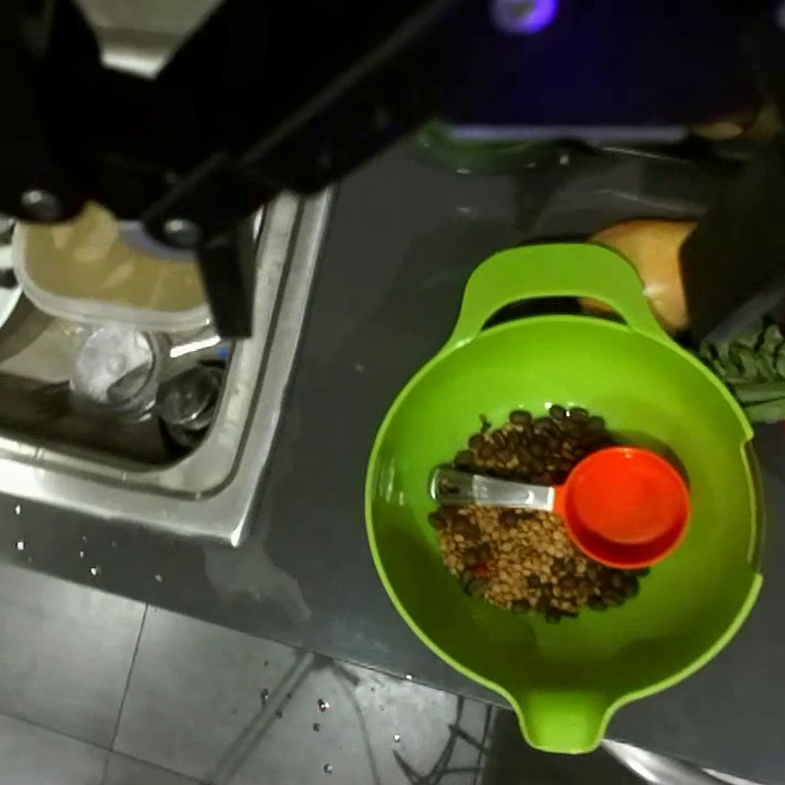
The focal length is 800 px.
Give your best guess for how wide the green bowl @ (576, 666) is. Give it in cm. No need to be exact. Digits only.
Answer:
21
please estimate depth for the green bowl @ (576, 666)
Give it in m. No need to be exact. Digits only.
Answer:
0.44
